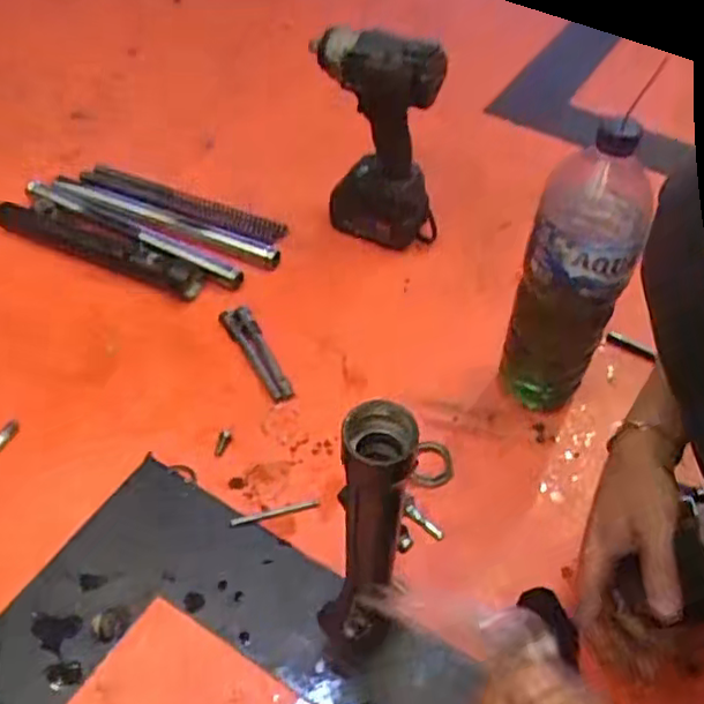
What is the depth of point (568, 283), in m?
0.629
